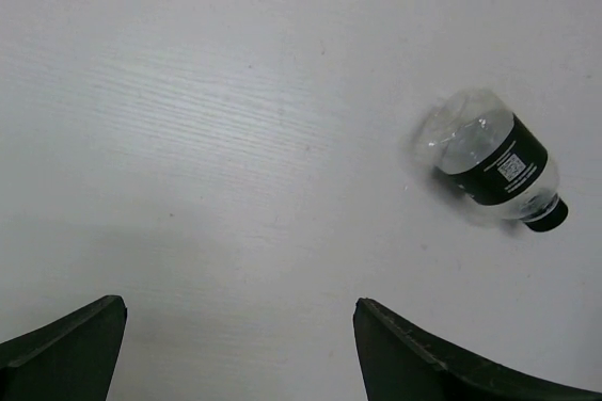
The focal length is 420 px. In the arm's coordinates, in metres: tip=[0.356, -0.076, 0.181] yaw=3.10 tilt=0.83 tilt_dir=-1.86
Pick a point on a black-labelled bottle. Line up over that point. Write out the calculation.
Black-labelled bottle: at (472, 138)
Going straight down, the gripper lands at: (188, 263)
Gap right in the image ~ 0.205 m
Gap up in the image ~ 0.093 m
Image right, in the arm's axes = (cos(yaw), sin(yaw)) = (cos(3.10), sin(3.10)) = (-0.999, 0.042)
Image up, in the arm's axes = (-sin(yaw), cos(yaw)) = (-0.042, -0.999)
Move = gap right * image right + gap up * image up = 0.205 * (-0.999, 0.042) + 0.093 * (-0.042, -0.999) = (-0.209, -0.084) m
New position = tip + move = (0.356, -0.076) + (-0.209, -0.084) = (0.147, -0.160) m
Length of the move = sqrt((-0.209)**2 + (-0.084)**2) = 0.225 m
Lined up before moving (within 0.02 m)? 0.225 >= 0.02, so no
